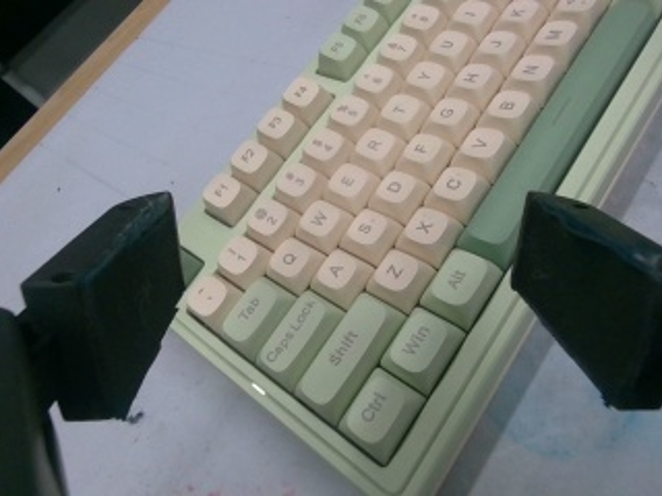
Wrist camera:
I want the one farther from the camera, the surface at (236, 226) or the keyboard at (383, 257).
surface at (236, 226)
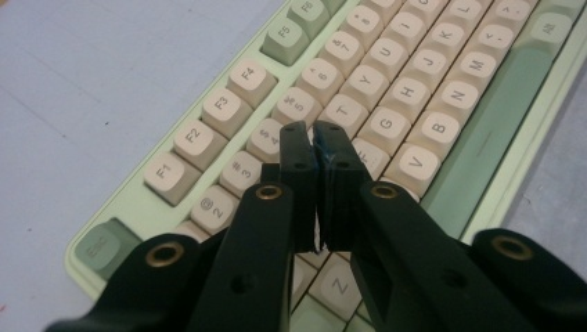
I want the one farther from the camera, the surface at (35, 96) or the keyboard at (386, 89).
surface at (35, 96)
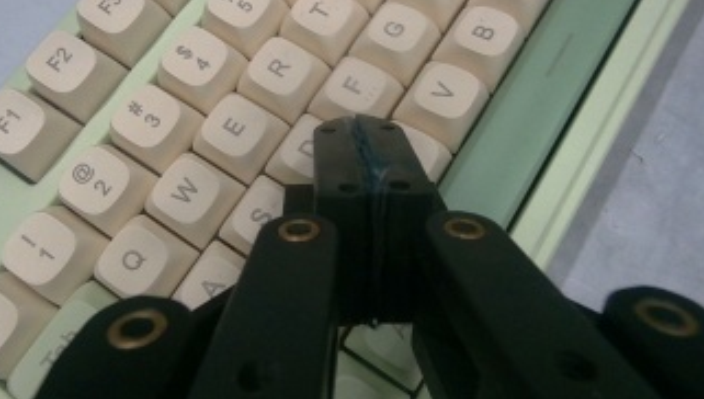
I want the one farther from the camera, the surface at (112, 329) or the keyboard at (194, 66).
keyboard at (194, 66)
